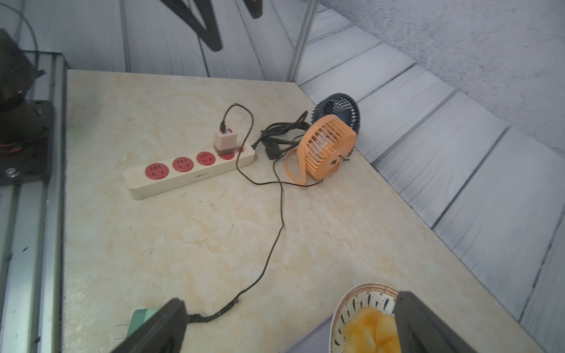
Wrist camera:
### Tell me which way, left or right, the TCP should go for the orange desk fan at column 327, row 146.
right

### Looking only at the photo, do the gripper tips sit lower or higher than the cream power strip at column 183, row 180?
Lower.

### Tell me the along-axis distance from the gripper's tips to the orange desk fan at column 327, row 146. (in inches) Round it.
13

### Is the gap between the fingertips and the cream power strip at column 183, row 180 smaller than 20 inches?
Yes.

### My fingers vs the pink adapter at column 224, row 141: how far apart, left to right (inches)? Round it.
left: 5

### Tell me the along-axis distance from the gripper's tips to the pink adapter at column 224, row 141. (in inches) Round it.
13

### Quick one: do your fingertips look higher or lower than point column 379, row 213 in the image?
Lower.

